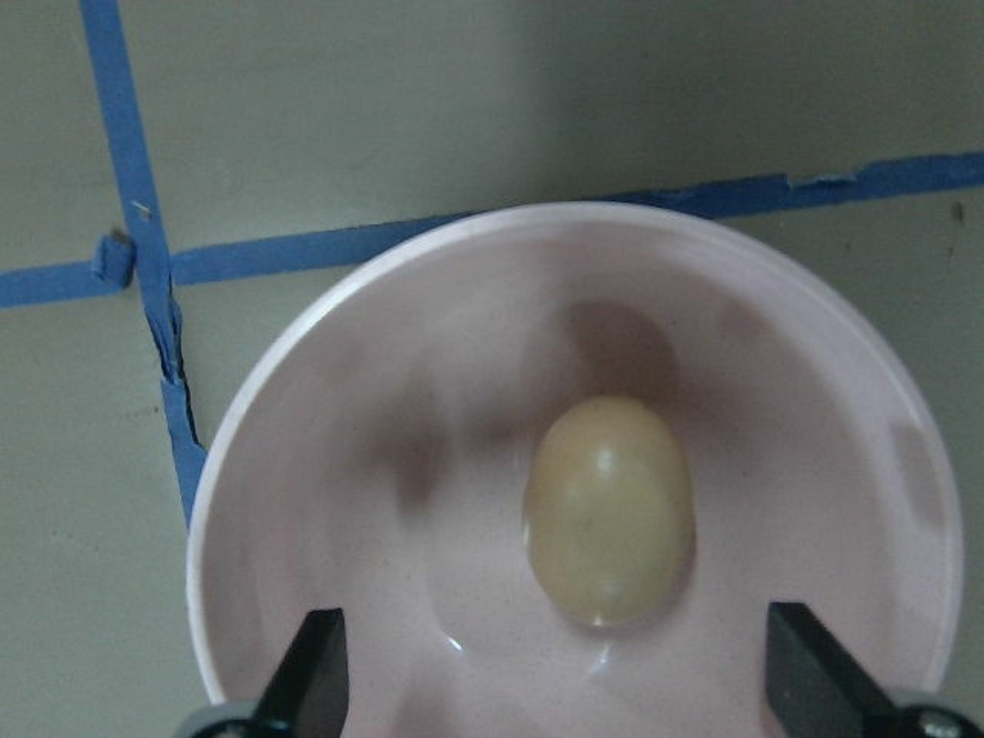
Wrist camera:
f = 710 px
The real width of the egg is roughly 4.1 cm.
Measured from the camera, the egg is 16.8 cm away.
